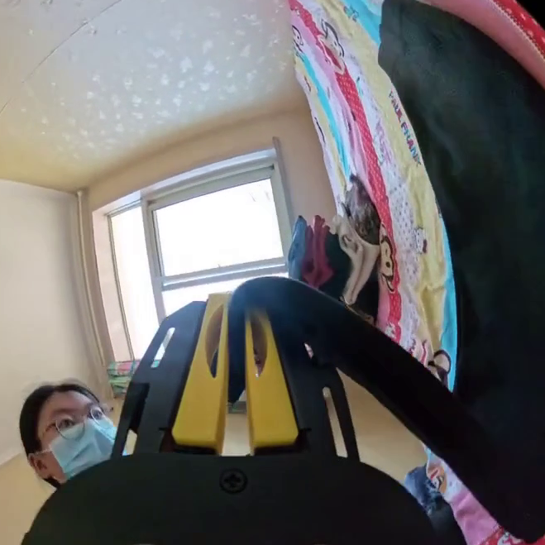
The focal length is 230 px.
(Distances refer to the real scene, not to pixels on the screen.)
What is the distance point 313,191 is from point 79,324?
2.327 m

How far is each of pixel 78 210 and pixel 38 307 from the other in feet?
3.279

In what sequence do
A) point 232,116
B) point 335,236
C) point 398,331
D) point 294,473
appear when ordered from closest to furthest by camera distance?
point 294,473, point 398,331, point 335,236, point 232,116

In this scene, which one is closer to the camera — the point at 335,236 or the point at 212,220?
the point at 335,236

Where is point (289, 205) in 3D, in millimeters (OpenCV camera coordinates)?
(117, -427, 1470)

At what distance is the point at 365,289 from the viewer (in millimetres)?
691

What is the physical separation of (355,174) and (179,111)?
3.814ft

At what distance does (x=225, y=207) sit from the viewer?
1723 mm

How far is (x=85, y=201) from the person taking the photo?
1705 mm

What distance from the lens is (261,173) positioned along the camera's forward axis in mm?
1651

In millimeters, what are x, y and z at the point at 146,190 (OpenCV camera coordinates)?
(-991, -695, 1653)

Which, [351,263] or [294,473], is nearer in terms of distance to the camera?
[294,473]

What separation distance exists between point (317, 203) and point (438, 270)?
1183 mm

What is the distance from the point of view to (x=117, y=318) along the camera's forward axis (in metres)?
1.939

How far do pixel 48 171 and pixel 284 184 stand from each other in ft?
6.078

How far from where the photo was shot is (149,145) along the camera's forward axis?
4.723 feet

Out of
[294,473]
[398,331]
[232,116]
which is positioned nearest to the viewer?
[294,473]

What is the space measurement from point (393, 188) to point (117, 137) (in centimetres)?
166.1

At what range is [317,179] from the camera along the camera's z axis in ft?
4.665

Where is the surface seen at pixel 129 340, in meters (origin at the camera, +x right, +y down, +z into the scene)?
(-1.450, 0.672, 1.991)

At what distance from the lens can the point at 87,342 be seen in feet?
5.663

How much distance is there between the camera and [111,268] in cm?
192.0

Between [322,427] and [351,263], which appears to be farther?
[351,263]
